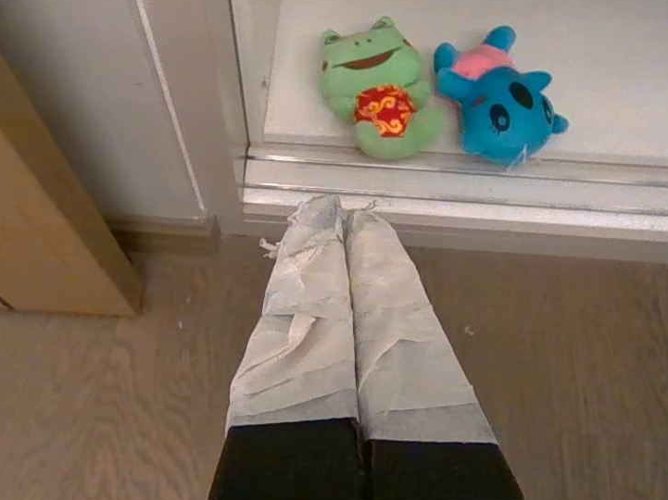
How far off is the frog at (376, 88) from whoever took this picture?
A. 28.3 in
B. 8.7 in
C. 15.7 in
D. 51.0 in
A

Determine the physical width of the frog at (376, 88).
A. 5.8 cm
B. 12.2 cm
B

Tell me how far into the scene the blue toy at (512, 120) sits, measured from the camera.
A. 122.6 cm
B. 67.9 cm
B

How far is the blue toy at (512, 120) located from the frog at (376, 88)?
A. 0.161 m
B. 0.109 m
A

